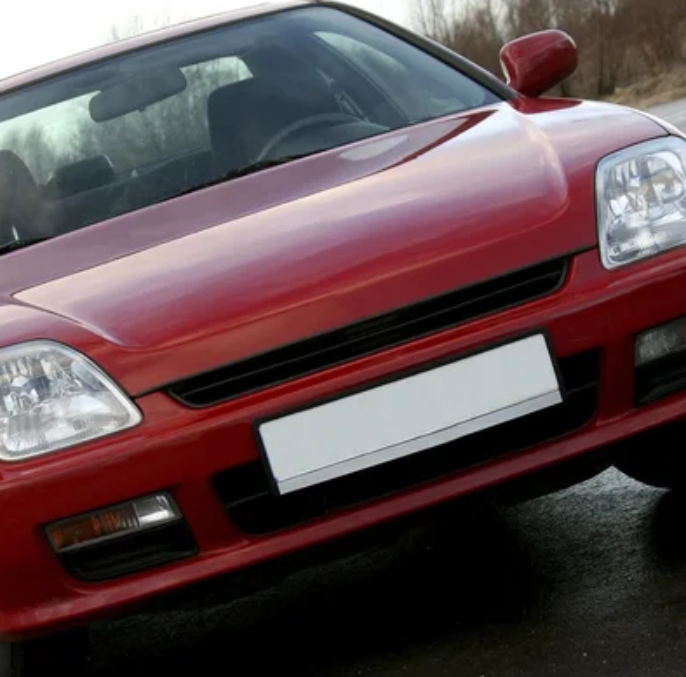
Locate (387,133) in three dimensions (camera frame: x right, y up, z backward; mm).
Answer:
(107, 495, -4067)

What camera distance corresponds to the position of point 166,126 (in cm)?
431

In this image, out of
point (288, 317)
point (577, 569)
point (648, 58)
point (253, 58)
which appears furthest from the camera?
point (648, 58)

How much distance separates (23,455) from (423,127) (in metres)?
1.44

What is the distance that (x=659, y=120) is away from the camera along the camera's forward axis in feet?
12.2

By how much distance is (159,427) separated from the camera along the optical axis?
118 inches

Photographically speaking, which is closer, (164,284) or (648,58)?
(164,284)

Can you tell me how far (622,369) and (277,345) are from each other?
66cm

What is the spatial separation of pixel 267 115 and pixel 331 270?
49.3 inches

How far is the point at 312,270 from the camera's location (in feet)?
10.2

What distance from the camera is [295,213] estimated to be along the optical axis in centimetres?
343

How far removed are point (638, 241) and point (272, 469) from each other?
0.85 m

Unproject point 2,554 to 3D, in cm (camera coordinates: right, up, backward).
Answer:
(-62, -39, -306)

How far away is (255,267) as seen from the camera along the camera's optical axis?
3.18m

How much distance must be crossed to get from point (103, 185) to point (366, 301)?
1283 millimetres

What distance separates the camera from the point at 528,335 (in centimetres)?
306

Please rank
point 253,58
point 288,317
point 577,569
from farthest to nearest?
1. point 253,58
2. point 577,569
3. point 288,317

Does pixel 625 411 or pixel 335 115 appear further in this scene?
pixel 335 115

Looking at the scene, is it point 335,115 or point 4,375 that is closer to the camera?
point 4,375

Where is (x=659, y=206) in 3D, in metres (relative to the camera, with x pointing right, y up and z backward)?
(0.62, 0.26, -3.32)

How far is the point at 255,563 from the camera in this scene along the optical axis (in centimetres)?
307

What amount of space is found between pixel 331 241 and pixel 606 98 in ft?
111

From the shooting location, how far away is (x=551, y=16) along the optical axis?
140 ft
